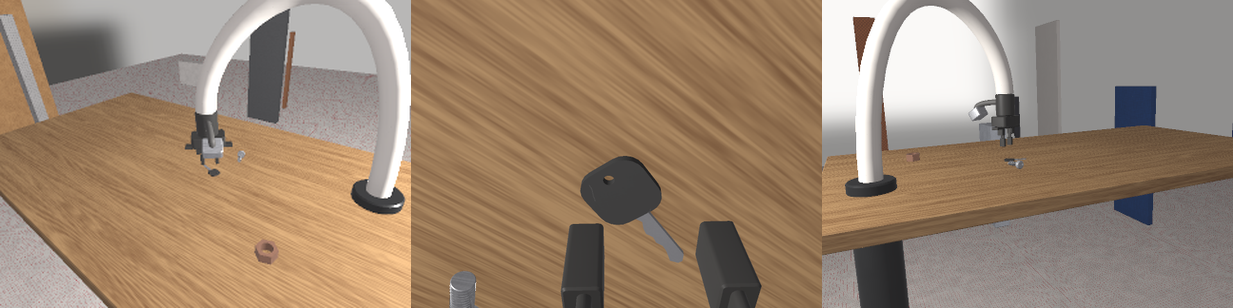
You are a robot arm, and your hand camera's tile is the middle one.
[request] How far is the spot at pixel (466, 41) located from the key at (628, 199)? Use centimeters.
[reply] I get 7.3 centimeters.
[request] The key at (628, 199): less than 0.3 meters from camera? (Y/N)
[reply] Y
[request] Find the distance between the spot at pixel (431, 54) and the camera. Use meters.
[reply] Its depth is about 0.104 meters.
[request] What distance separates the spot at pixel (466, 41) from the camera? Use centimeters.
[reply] Roughly 10.2 centimeters.
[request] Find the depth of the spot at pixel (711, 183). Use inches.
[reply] The depth is 5.0 inches.
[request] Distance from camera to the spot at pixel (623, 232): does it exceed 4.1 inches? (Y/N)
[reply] Y
